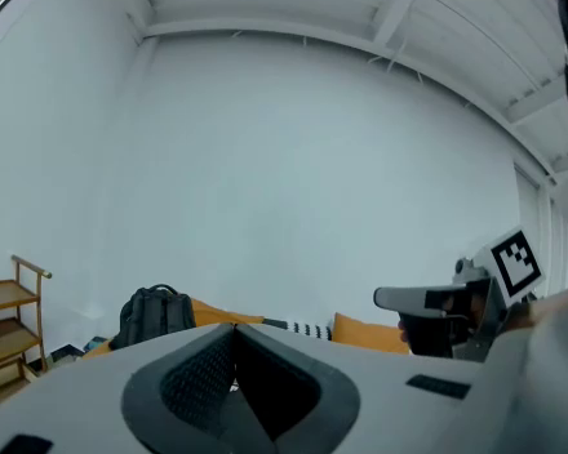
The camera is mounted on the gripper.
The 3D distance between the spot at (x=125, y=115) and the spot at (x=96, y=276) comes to 118.0 cm.
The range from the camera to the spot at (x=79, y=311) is 77.7 cm.
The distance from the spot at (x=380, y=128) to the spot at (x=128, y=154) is 179.2 cm.
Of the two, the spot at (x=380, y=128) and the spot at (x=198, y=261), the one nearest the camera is the spot at (x=198, y=261).
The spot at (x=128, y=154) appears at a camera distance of 99.3 cm.
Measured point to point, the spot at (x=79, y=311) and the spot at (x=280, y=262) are 139.7 cm apart.
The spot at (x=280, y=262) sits 115.3 cm from the camera.
